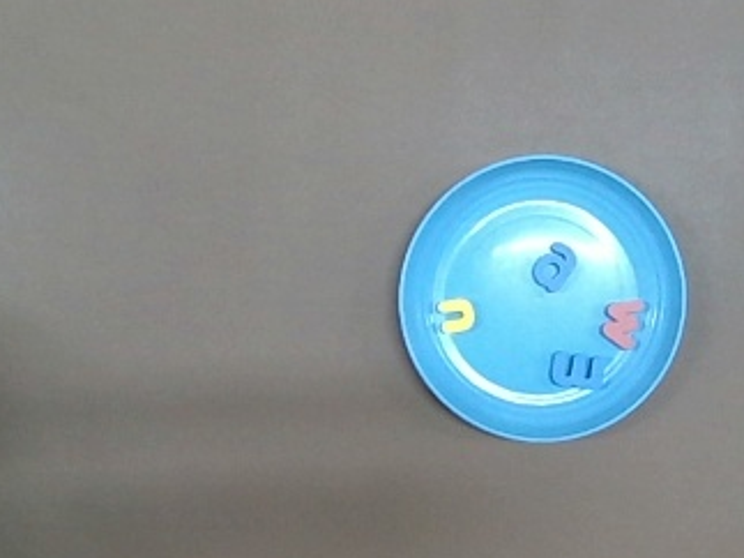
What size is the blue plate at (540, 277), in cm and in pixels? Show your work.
Real span ≈ 19.7 cm
Edges: (399, 299), (685, 299)
Span in pixels = 685 - 399 = 286 px
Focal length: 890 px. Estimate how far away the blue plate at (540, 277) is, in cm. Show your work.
Depth = focal length * real span / span in pixels = 890 * 19.7 / 286 = 61.3 cm
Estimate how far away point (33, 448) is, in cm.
65.1
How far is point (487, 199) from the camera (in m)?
0.62
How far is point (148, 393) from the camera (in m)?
0.65
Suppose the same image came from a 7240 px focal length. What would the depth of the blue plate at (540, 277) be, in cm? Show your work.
Depth = focal length * real span / span in pixels = 7240 * 19.7 / 286 = 498.7 cm
